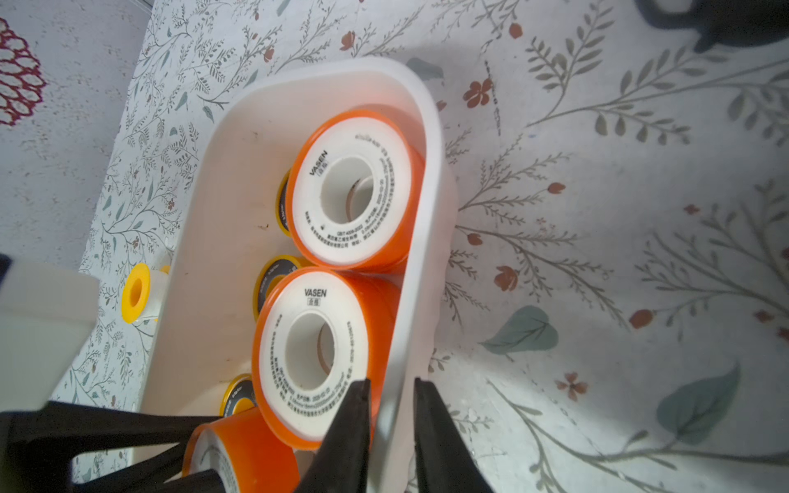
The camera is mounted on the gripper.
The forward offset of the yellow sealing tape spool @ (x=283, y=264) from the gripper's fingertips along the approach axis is 10 centimetres.
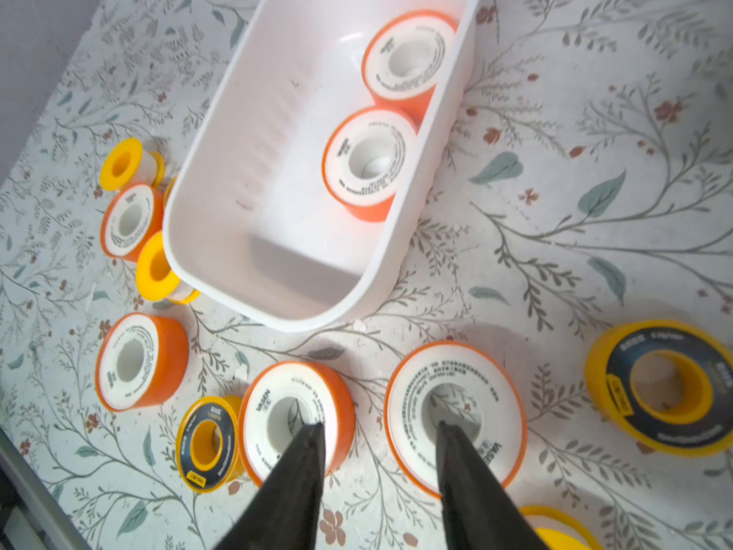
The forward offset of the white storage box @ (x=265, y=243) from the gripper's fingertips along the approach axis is 17 centimetres.
